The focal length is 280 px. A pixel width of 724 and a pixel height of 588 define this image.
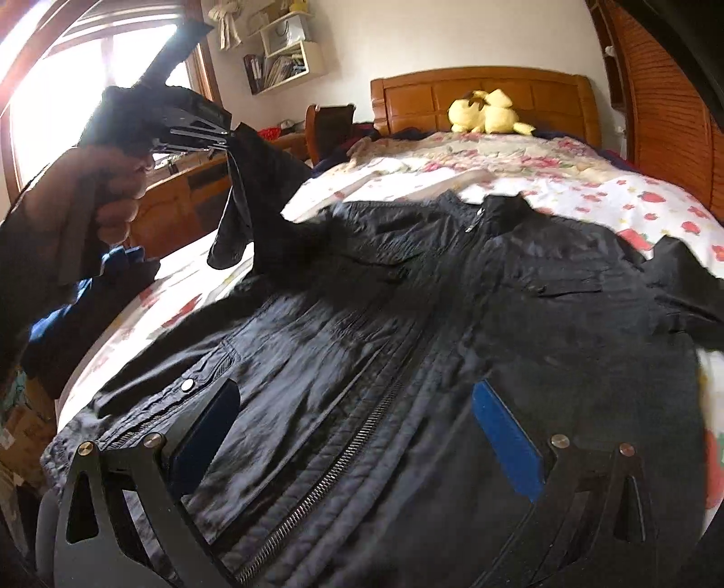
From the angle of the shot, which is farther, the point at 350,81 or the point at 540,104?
the point at 350,81

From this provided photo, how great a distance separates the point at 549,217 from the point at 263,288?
41.8 cm

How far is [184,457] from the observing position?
0.203 ft

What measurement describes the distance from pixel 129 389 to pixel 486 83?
1.999 metres

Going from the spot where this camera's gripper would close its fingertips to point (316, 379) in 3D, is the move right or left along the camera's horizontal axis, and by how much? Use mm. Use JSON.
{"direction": "left", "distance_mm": 29}

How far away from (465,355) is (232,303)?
0.246 meters

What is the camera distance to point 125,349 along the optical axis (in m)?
0.274

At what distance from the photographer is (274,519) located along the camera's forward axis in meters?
0.111

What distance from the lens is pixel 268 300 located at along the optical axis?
30.3 centimetres

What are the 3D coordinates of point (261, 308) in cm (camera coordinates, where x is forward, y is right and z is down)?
(29.4, -10.2, 0.2)

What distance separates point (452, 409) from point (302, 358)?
122 millimetres

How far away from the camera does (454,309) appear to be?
236 millimetres

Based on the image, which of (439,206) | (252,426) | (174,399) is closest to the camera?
(252,426)

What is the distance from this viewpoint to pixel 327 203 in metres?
0.635

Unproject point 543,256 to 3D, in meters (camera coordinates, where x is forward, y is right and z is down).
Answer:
(0.265, 0.218, -0.058)

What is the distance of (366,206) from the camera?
1.434ft

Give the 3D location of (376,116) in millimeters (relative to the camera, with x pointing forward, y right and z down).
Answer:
(1545, 144, -1269)

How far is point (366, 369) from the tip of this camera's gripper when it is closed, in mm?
72

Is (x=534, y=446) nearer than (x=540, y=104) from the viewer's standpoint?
Yes

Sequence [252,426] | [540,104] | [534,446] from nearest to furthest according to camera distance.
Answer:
1. [534,446]
2. [252,426]
3. [540,104]

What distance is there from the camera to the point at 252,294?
309 millimetres

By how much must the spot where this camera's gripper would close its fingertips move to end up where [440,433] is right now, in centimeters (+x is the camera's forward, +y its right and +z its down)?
(1.6, 4.8, 3.7)

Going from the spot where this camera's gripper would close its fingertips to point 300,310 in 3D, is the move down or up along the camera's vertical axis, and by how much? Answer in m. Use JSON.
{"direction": "up", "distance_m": 0.033}

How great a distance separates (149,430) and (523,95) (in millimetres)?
2028

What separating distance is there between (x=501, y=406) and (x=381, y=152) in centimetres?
144.9

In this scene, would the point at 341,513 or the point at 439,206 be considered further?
the point at 439,206

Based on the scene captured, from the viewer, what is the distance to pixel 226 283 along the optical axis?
375 millimetres
